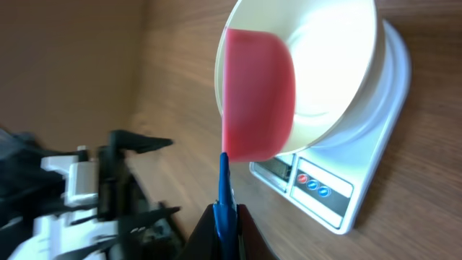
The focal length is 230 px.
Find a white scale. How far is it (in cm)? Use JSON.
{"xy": [325, 186], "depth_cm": 24.8}
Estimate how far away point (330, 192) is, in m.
0.244
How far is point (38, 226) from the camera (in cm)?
31.7
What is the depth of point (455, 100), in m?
0.183
